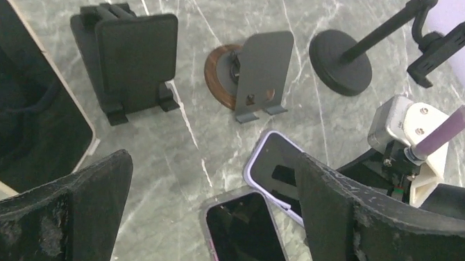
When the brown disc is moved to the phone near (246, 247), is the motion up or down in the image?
Down
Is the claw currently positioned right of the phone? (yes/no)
No
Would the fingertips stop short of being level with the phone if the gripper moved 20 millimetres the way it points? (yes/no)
No
